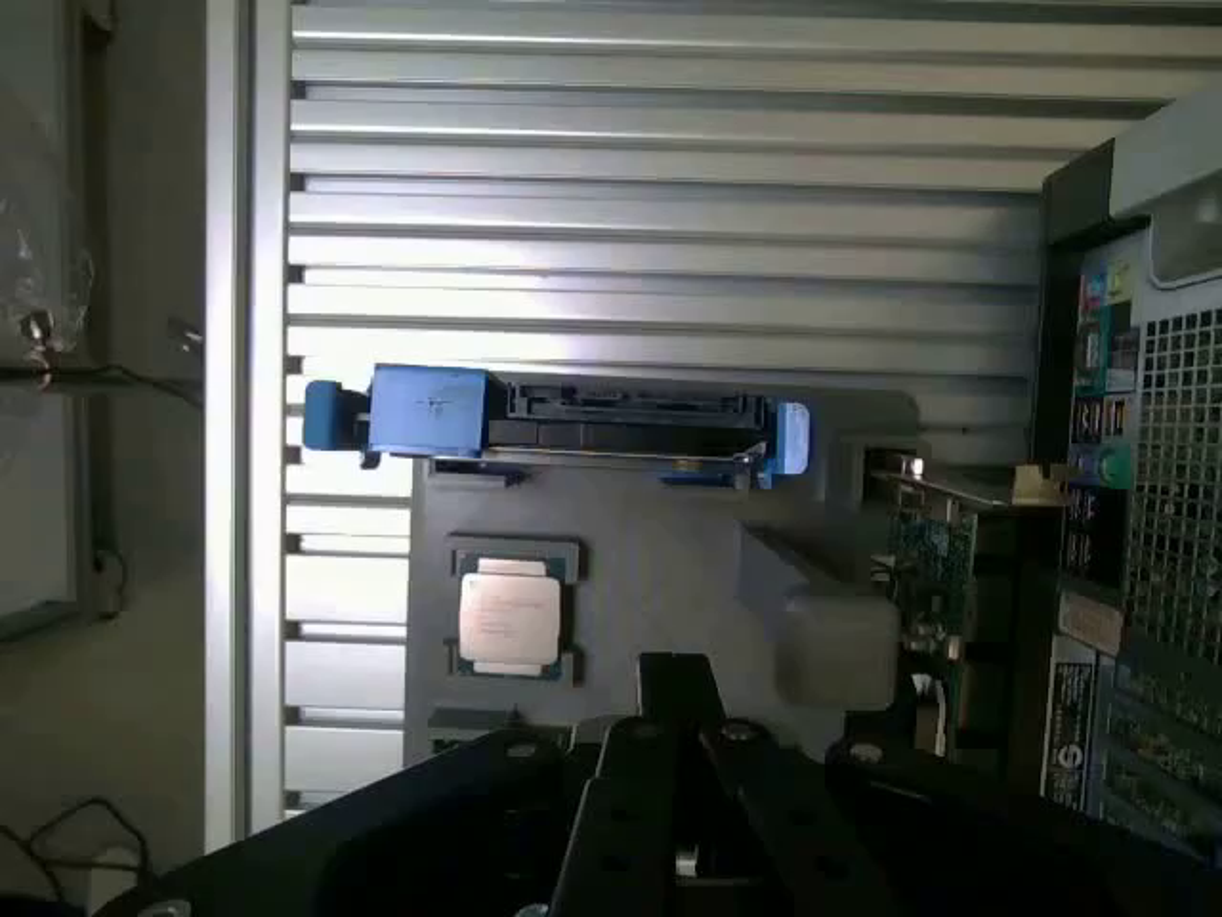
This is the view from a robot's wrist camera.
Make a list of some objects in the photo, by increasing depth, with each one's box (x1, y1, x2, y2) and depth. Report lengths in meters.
blue and black bracket: [304, 365, 811, 487]; 0.176 m
green circuit board: [1119, 665, 1222, 739]; 0.254 m
green circuit board: [890, 504, 978, 653]; 0.266 m
green circuit board: [1109, 709, 1222, 804]; 0.278 m
green circuit board: [1106, 762, 1209, 842]; 0.285 m

